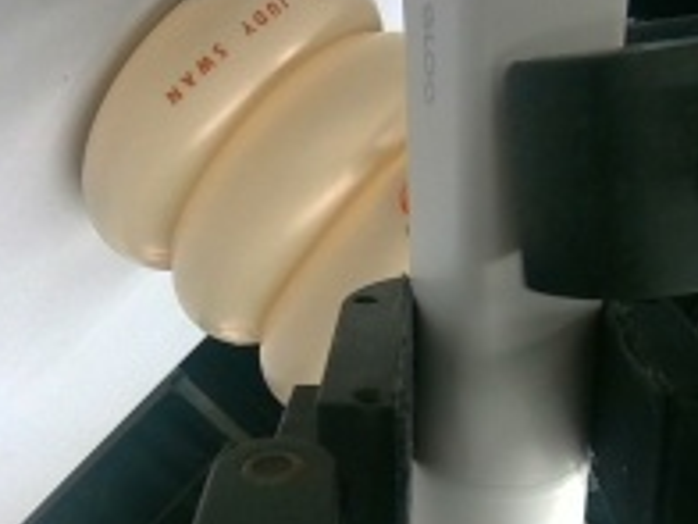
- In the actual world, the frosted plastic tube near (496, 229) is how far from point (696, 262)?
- Approximately 2.6 centimeters.
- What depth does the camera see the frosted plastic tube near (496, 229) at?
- Approximately 8.1 centimeters.
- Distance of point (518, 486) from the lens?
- Approximately 9.1 centimeters.
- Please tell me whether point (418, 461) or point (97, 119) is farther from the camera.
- Point (97, 119).
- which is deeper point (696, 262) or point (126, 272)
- Point (126, 272).
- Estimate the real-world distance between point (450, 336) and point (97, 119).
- Approximately 13.2 centimeters.
